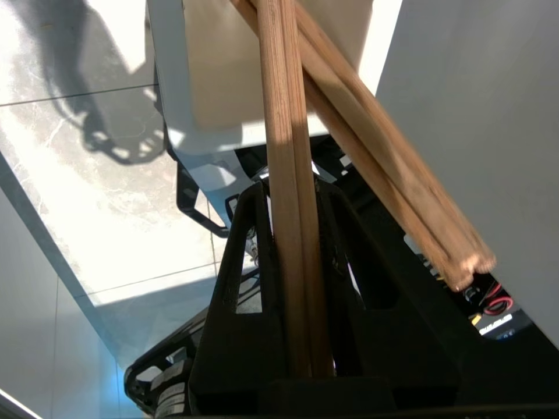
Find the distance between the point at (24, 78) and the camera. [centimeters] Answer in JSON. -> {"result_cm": 60.6}
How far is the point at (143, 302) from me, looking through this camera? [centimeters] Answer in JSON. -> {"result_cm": 113.3}
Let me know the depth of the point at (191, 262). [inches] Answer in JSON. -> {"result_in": 42.9}
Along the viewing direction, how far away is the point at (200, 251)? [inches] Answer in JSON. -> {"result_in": 42.2}
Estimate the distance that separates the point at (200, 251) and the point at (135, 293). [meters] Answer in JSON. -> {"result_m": 0.238}
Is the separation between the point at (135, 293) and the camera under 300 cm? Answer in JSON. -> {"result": true}
